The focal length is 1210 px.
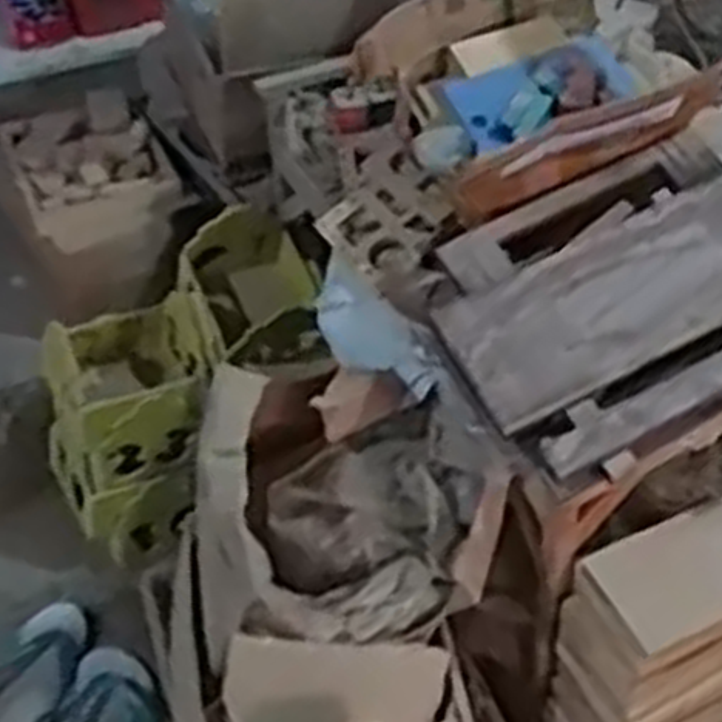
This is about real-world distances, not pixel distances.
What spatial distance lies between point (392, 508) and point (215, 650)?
226 mm

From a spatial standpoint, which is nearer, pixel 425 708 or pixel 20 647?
pixel 425 708

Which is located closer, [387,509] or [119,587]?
[387,509]

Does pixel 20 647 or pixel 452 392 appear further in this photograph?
pixel 20 647

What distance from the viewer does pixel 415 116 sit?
1.353m

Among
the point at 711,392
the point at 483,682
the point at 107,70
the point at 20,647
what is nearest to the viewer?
the point at 711,392

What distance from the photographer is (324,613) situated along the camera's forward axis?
124.8 centimetres

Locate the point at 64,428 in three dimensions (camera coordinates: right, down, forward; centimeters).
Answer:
(-42.3, 9.4, 180.3)

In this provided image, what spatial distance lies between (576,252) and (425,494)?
304mm

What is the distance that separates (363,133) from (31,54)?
0.845 metres

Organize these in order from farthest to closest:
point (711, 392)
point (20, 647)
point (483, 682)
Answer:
point (20, 647)
point (483, 682)
point (711, 392)

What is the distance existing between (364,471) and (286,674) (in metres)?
0.223

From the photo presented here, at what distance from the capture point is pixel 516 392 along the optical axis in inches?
43.74

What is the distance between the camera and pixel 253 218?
1728 mm

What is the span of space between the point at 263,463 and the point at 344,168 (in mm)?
386

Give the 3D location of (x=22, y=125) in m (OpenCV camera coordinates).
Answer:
(-0.501, -0.351, 1.837)

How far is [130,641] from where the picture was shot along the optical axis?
169.6cm

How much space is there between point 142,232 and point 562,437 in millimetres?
939

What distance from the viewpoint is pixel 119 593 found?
5.772 feet

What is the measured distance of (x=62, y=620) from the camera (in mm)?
1729

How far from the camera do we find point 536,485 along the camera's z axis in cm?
120.6

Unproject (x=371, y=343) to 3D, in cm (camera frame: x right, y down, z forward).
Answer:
(1.3, -2.1, 143.3)

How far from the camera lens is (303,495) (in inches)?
52.02
